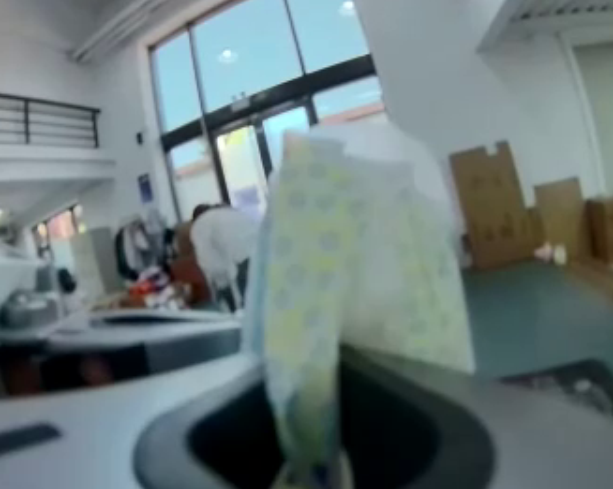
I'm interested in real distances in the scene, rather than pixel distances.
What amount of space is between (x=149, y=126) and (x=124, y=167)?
2.885 ft

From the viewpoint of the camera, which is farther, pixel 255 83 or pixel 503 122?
pixel 255 83

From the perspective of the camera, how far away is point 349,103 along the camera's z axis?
3.307 meters

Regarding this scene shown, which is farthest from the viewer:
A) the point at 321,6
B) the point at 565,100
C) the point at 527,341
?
the point at 321,6

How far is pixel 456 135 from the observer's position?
2764 millimetres

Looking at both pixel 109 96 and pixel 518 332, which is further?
pixel 109 96

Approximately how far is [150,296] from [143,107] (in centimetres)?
304.1

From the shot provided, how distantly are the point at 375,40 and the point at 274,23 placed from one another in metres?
1.594

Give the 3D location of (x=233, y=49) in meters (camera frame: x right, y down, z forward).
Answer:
(-1.139, -2.917, 3.581)

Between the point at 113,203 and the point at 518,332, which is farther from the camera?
the point at 113,203

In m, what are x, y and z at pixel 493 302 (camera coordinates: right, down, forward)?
(1.516, 0.507, 2.030)

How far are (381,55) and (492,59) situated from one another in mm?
1315

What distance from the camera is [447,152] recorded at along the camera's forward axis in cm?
283.9

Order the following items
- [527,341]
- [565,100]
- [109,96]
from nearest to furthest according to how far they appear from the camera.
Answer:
[527,341] → [565,100] → [109,96]

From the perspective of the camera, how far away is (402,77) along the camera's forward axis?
280.1cm

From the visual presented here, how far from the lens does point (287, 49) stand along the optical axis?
3.345m

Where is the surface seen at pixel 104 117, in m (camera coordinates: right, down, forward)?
(-3.784, -2.253, 4.238)

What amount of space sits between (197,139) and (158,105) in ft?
3.579

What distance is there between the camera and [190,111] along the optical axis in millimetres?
4006

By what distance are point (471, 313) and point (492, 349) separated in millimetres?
488

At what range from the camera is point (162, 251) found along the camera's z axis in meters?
3.966

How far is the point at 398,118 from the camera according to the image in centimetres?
292.7

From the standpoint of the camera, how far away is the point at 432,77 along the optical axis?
269.5cm
